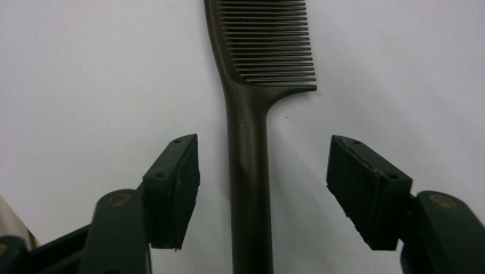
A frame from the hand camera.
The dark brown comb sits 125 millimetres from the camera.
